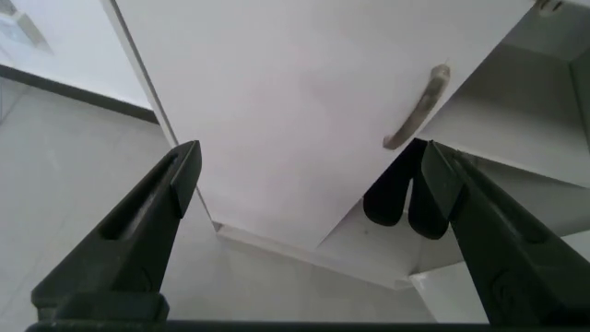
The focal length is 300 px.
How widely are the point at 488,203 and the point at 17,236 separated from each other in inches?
39.13

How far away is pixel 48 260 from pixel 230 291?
441 mm

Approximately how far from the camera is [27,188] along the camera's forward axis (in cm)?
79.5

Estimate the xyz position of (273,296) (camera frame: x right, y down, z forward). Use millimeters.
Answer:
(-49, 315, 722)

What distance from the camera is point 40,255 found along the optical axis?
28.33 inches

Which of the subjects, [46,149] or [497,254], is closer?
[497,254]

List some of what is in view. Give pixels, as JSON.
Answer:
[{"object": "dark slippers", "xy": [401, 197]}, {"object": "handle", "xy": [418, 110]}]

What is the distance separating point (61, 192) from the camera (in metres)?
0.797

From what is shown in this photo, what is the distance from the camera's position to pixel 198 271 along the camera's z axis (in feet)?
2.418

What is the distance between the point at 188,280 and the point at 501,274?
2.486 feet

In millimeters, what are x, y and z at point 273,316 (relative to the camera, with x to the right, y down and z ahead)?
(-48, 355, 704)

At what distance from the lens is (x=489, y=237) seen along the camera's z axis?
0.085m

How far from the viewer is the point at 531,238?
0.077 metres

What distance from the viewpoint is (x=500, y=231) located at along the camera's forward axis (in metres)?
0.080

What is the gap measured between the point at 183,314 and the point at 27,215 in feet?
1.592

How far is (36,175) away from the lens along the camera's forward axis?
813 mm
